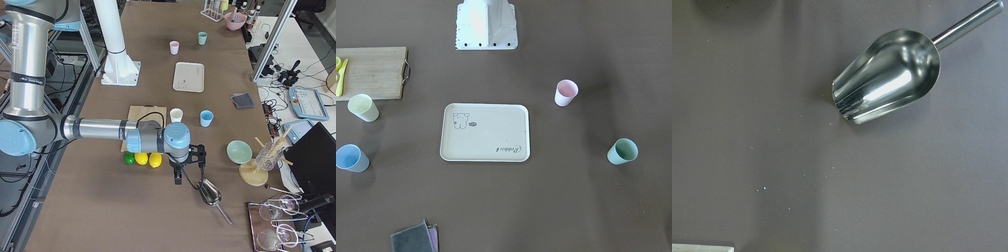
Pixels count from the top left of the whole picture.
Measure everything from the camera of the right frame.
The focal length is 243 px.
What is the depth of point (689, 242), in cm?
34.7
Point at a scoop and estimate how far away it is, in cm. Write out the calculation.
Position in the image: (887, 73)
Edges: (906, 29), (934, 83)
Apparent size = √((934 − 906)² + (83 − 29)²) = 61 px
Actual size ≈ 7.9 cm
Distance = focal length × actual size ÷ apparent size = 243 × 7.9 ÷ 61 = 31.5 cm
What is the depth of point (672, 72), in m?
0.362
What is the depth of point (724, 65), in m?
0.360
